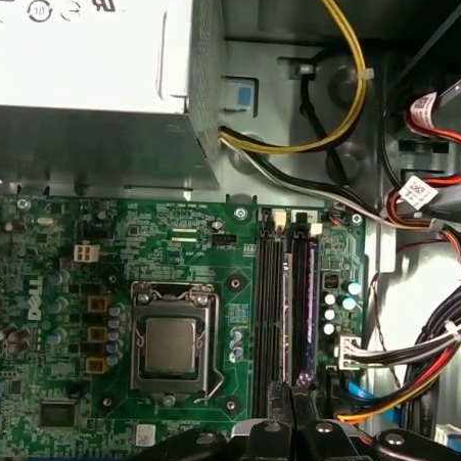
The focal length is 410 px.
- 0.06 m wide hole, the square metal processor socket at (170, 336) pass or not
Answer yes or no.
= yes
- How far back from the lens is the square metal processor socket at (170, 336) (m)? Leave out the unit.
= 0.242
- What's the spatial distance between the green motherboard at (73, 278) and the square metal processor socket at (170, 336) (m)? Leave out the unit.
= 0.070
